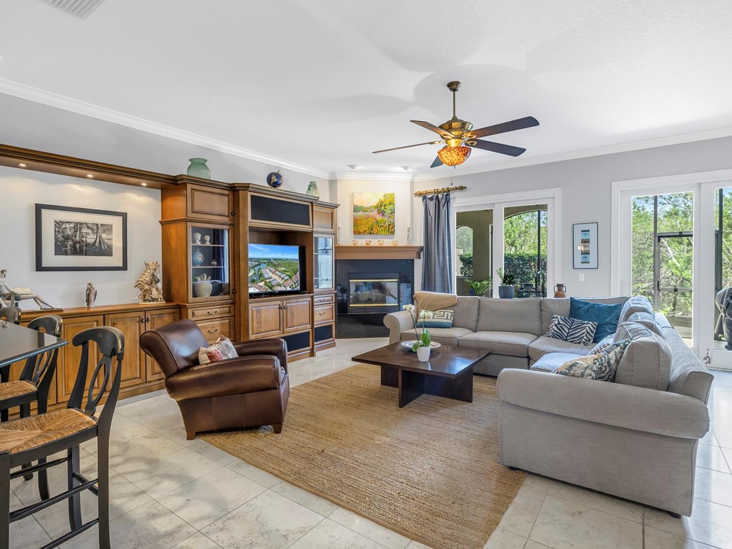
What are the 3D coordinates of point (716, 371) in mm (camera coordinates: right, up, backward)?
(4186, -1163, -4775)

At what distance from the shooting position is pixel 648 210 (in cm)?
524

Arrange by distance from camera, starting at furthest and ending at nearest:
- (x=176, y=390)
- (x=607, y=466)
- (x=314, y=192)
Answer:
(x=314, y=192)
(x=176, y=390)
(x=607, y=466)

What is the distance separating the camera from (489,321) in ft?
16.4

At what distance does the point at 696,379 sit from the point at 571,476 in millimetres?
822

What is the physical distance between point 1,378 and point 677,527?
377cm

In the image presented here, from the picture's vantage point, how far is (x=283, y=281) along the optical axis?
5.44m

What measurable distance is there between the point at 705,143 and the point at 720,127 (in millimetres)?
235

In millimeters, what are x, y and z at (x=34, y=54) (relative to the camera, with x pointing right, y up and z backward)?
(-2391, 1581, -2876)

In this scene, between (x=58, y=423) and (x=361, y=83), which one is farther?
(x=361, y=83)

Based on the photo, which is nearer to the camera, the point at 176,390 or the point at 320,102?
the point at 176,390

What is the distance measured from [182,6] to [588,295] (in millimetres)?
5573

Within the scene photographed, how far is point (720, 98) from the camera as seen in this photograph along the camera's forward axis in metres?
3.78

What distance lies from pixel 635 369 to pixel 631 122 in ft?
11.4

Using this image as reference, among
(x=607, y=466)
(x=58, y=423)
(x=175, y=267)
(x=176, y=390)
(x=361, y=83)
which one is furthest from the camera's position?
(x=175, y=267)

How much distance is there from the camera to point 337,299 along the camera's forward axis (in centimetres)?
676

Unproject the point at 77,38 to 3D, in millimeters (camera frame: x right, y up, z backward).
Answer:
(-1934, 1576, -2676)

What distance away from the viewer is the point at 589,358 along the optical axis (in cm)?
245

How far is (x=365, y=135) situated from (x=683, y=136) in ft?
12.5

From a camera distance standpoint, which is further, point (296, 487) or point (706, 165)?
point (706, 165)

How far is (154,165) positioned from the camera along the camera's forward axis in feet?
14.6

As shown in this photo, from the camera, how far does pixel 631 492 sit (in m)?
2.08

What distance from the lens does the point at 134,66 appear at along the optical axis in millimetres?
3062
